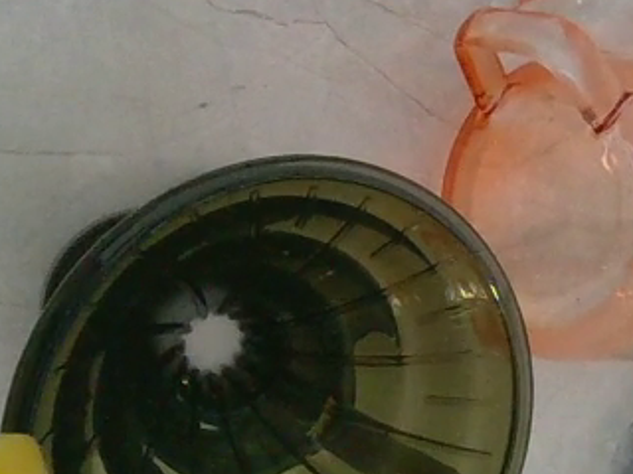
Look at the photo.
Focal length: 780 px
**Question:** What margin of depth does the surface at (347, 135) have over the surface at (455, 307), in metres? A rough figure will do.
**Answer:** 0.06

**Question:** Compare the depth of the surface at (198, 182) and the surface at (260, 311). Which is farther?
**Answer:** surface at (260, 311)

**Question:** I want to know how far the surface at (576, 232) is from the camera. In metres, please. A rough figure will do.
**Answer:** 0.20

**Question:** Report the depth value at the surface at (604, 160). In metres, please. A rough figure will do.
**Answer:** 0.19

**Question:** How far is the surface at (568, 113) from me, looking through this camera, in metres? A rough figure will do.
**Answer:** 0.20

